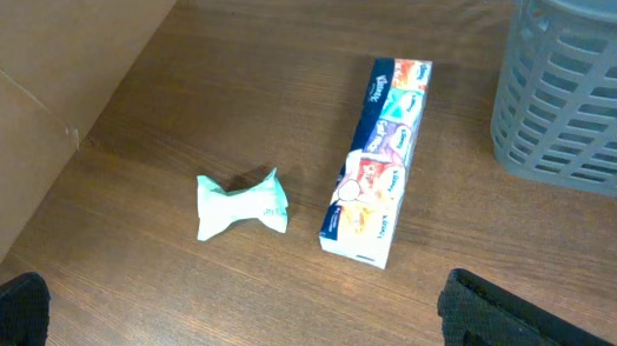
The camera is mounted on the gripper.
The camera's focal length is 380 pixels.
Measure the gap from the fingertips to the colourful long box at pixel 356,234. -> That's about 0.331 m.
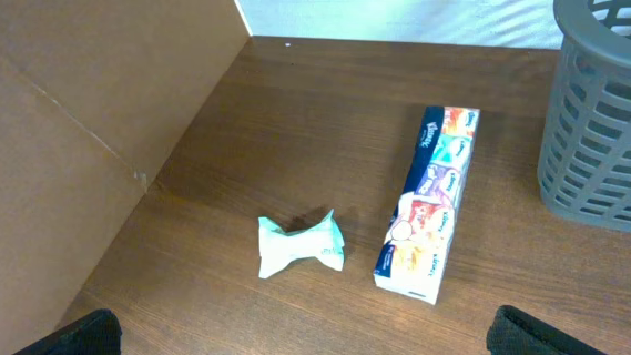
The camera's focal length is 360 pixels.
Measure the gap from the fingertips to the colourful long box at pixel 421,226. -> That's about 0.352 m.
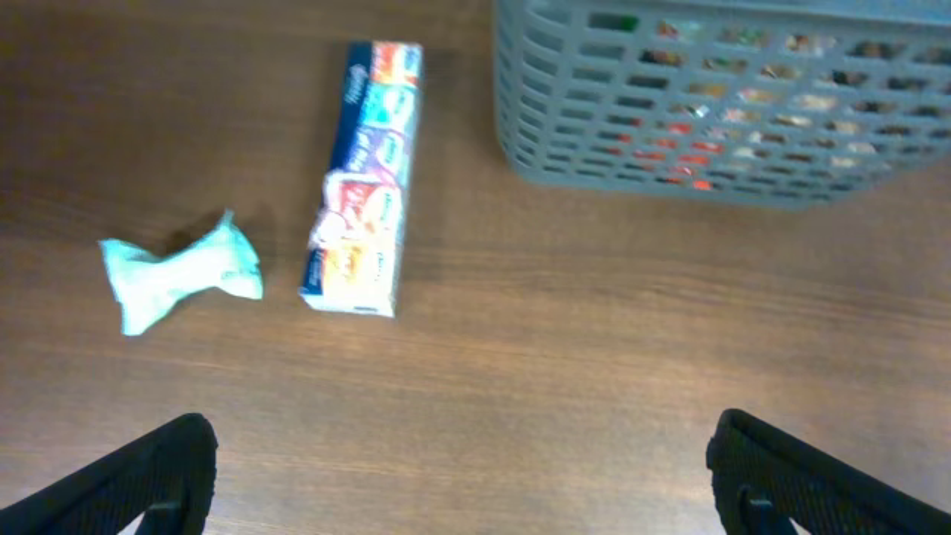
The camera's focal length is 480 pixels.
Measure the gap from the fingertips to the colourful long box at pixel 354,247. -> That's about 0.326 m.
